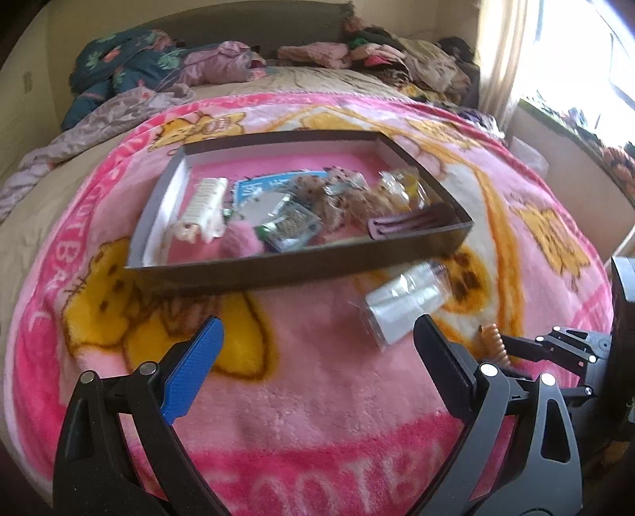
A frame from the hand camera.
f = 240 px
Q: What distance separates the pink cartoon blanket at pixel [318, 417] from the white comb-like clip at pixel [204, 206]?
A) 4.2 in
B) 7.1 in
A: B) 7.1 in
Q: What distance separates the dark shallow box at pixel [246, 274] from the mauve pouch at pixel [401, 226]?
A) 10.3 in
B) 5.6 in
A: B) 5.6 in
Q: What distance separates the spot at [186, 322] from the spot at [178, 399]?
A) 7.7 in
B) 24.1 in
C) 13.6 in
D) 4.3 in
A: D) 4.3 in
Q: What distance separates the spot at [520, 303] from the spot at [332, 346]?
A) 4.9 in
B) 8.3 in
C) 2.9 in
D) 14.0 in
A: B) 8.3 in
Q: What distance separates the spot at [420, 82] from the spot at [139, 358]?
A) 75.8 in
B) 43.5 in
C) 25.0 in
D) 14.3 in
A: A) 75.8 in
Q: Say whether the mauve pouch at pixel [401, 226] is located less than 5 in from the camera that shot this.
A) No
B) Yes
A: A) No
